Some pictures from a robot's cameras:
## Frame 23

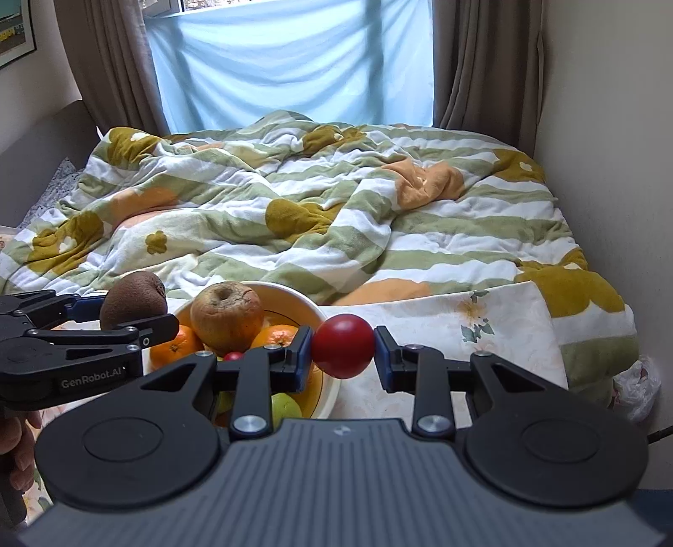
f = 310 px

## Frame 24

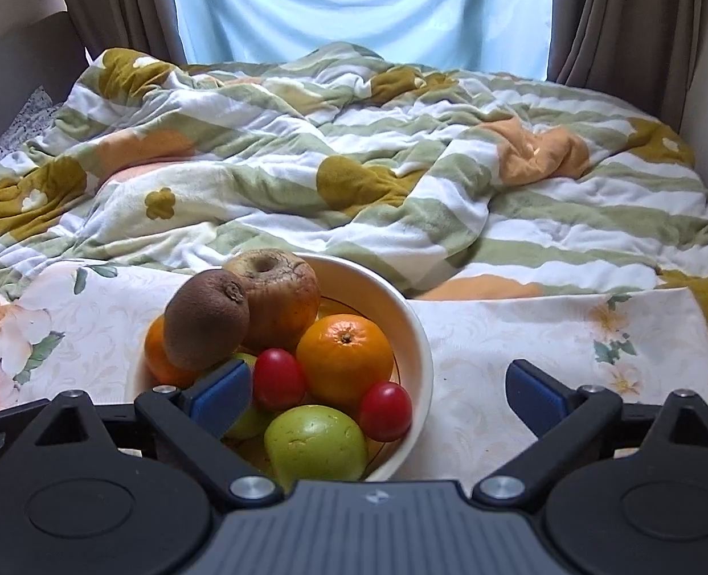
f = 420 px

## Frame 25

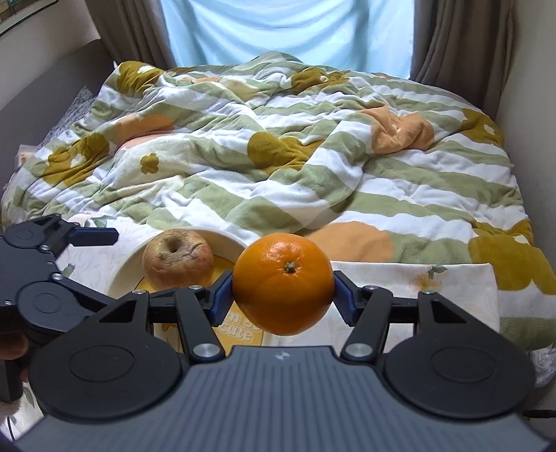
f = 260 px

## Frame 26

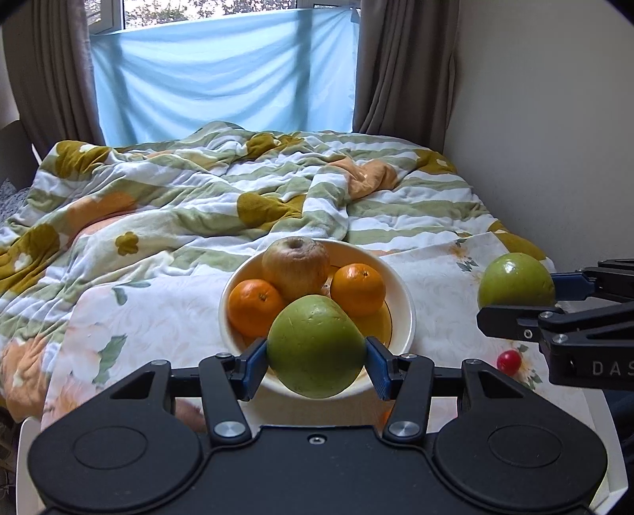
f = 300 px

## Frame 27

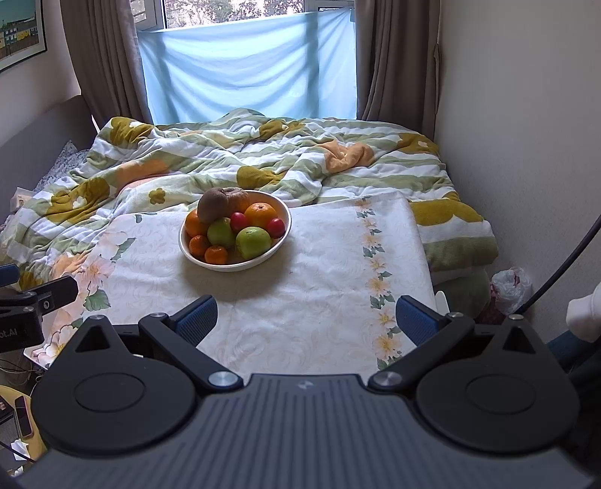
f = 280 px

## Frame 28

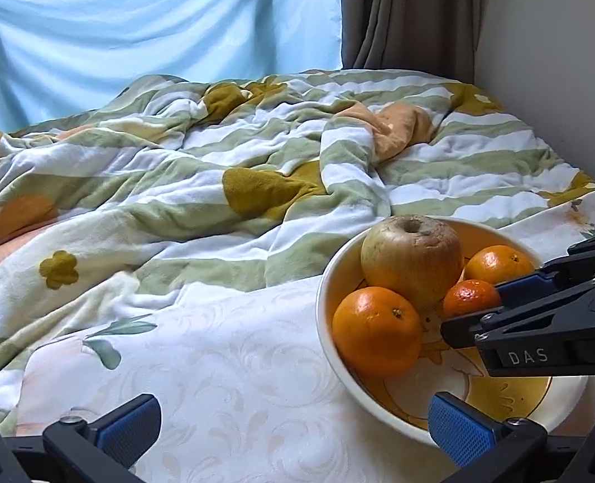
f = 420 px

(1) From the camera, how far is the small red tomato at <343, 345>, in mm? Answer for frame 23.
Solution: roughly 126 millimeters
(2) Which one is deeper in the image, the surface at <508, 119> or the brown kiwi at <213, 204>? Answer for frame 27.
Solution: the surface at <508, 119>
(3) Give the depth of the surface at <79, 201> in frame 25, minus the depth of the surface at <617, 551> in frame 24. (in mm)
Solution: 617 millimeters
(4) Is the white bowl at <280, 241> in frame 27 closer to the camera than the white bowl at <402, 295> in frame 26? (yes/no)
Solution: no
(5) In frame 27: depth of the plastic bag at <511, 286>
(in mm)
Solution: roughly 650 millimeters
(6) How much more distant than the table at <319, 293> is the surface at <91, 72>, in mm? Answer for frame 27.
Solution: roughly 719 millimeters
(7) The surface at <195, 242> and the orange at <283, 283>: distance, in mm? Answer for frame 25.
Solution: roughly 140 millimeters
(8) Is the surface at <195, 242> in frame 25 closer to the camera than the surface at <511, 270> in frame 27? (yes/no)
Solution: yes
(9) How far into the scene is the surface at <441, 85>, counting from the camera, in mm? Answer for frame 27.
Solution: roughly 1137 millimeters
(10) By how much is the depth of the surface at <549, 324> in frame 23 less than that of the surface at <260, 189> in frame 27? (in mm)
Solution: 570 millimeters
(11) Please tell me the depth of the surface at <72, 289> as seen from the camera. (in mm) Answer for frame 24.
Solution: roughly 358 millimeters
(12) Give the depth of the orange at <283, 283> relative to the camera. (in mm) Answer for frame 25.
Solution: roughly 111 millimeters
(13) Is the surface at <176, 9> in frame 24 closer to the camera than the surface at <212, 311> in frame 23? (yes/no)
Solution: no
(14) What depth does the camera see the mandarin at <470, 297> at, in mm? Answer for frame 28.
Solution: roughly 224 millimeters
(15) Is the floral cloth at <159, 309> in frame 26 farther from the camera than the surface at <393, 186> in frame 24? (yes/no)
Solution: no
